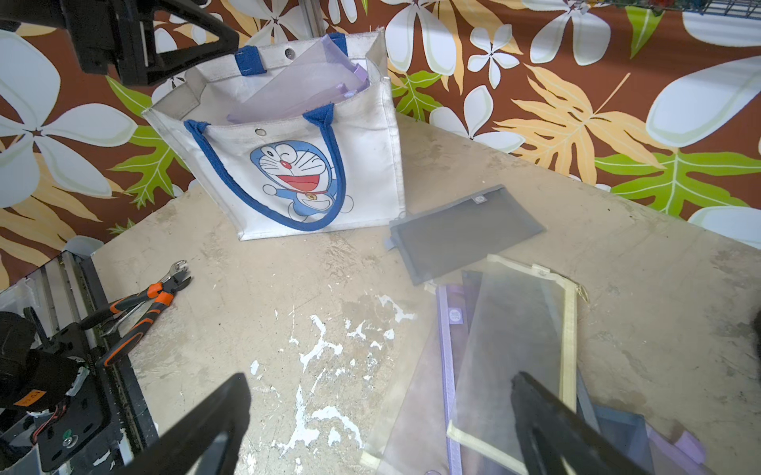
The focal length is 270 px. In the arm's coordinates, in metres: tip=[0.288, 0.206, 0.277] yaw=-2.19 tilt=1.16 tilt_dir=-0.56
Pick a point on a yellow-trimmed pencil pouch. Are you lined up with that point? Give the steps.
Yellow-trimmed pencil pouch: at (518, 337)
Where the gripper would land if lowered straight down: (407, 447)
Gap right in the picture ≈ 0.138 m
Gap up in the picture ≈ 0.097 m
Picture right, in the arm's axes = (cos(yaw), sin(yaw)) = (cos(-2.19), sin(-2.19)) = (-0.580, -0.814)
Picture up, in the arm's axes = (-sin(yaw), cos(yaw)) = (0.814, -0.580)
Move = gap right × picture right + gap up × picture up = 0.138 × (-0.580, -0.814) + 0.097 × (0.814, -0.580) = (-0.001, -0.169) m
New position = tip + move = (0.288, 0.206) + (-0.001, -0.169) = (0.287, 0.037) m
Length of the move = √((-0.001)² + (-0.169)²) = 0.169 m
Lined up (within 0.02 m)? 0.169 ≥ 0.02, so no
